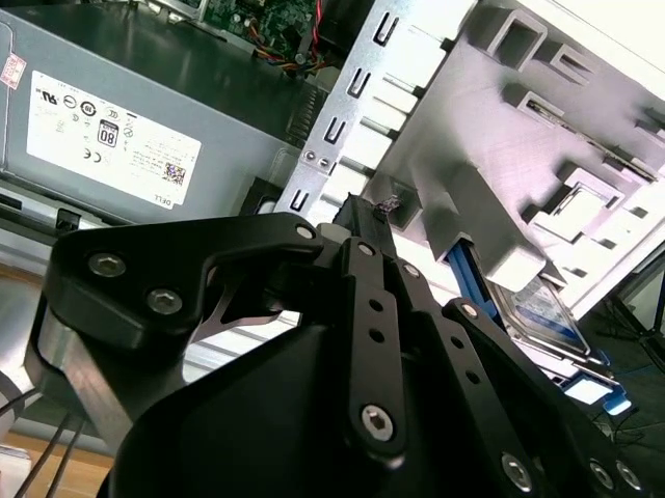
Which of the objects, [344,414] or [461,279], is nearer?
[344,414]

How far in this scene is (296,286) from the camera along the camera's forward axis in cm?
11.3

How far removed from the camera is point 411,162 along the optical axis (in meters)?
0.359

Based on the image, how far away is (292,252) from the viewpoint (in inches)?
4.28

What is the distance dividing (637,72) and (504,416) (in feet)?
1.184

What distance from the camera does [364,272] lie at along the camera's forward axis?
0.357 feet

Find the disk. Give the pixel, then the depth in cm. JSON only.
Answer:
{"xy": [540, 312], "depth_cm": 31.4}

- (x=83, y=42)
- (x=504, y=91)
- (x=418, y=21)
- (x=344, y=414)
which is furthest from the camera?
(x=504, y=91)

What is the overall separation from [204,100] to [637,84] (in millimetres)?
331

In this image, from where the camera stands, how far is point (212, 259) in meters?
0.090

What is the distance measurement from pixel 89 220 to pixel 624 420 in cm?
232.9

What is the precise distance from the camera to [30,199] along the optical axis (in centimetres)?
20.3

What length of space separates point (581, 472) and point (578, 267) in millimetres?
404

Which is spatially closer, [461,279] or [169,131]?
[169,131]

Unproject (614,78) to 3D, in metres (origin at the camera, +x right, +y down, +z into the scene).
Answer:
(0.221, -0.131, 0.317)

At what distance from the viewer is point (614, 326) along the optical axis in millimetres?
1444

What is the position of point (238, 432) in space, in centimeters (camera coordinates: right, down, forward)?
(-1.3, 2.7, 5.9)

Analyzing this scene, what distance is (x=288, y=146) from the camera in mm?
196
